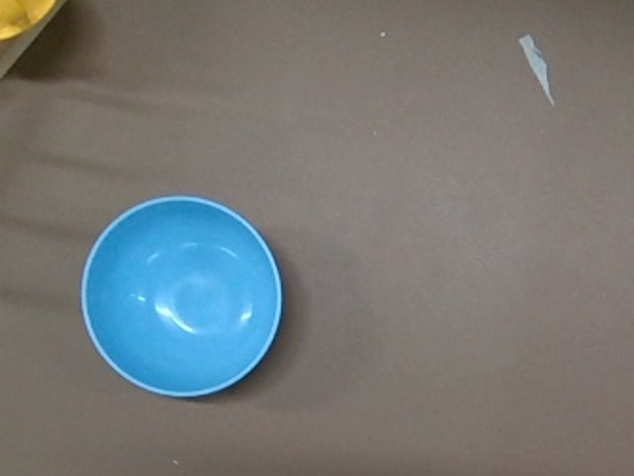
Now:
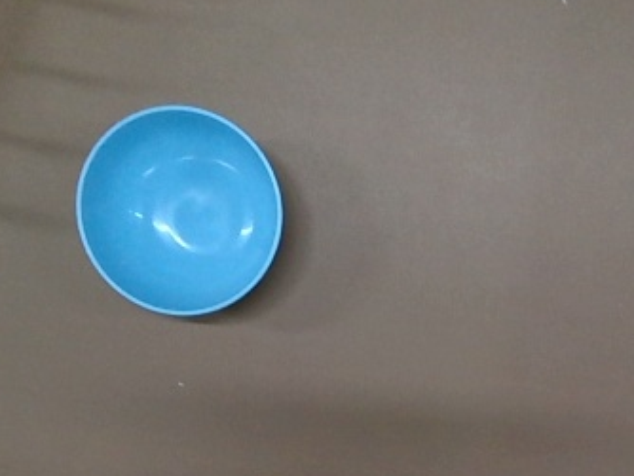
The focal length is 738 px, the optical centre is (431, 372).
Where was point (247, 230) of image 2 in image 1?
[247, 313]
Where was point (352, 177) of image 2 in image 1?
[349, 263]
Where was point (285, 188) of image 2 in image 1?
[285, 273]
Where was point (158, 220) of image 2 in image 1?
[160, 304]
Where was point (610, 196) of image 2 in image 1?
[597, 283]
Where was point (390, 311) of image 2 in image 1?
[384, 393]
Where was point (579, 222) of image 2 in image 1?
[568, 308]
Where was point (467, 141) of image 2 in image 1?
[461, 230]
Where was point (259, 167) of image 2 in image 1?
[259, 254]
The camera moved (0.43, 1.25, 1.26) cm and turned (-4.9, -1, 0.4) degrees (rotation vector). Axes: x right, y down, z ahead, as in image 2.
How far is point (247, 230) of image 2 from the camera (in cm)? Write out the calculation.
Same point in image 1: (247, 313)
Lens distortion: small
Without the rotation = (247, 313) rotated by (4.9, 1, -0.4) degrees = (258, 251)
Shift in y = 251 - 230 = 21 px
Pixels from centre = 251 - 372 = -121 px
Depth = (focal length * move down - pixels from centre * move ahead) / shift = (738 * 1.25 - (-121) * 1.26) / 21 = (922.5 - (-152.46)) / 21 = 1074.96 / 21 = 51.2 cm
